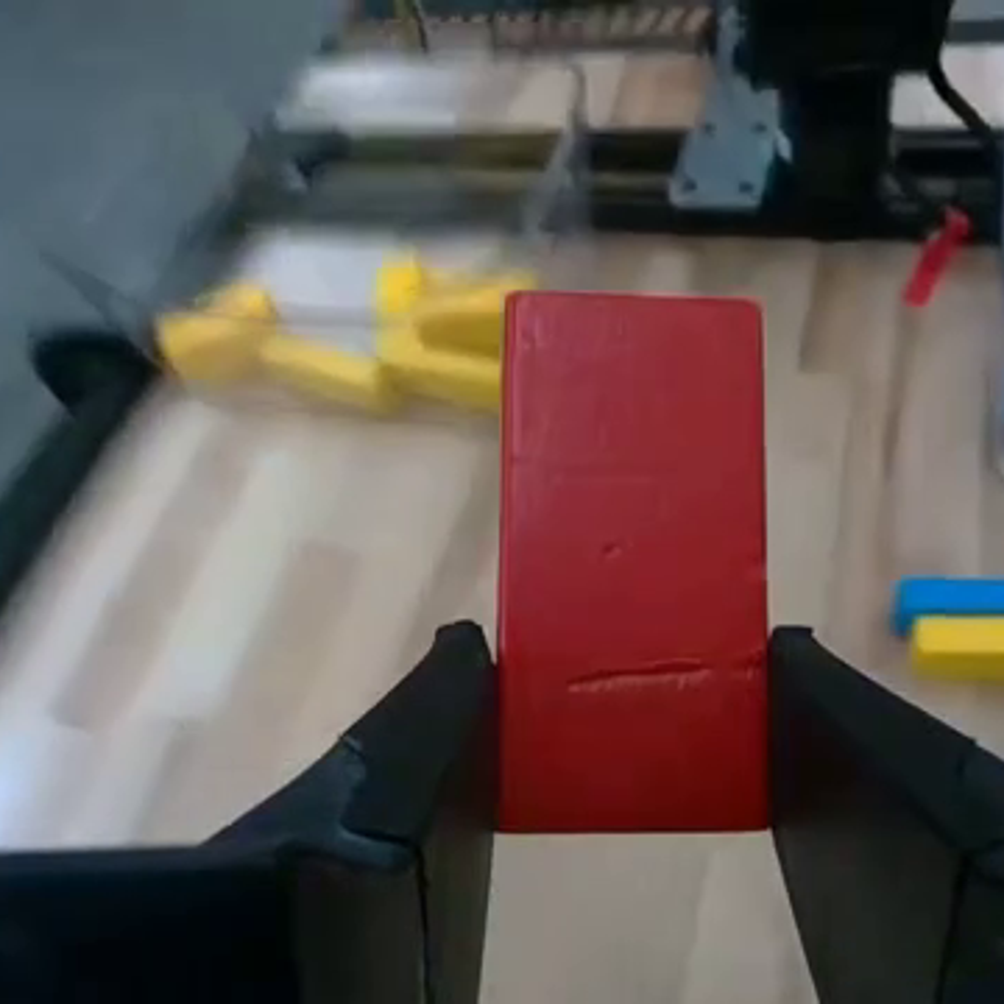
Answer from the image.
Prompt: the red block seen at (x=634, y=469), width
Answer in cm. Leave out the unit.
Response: 2.8

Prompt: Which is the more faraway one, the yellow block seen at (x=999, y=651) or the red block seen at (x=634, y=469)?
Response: yellow block

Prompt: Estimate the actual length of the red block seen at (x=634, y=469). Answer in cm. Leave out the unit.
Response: 5.8

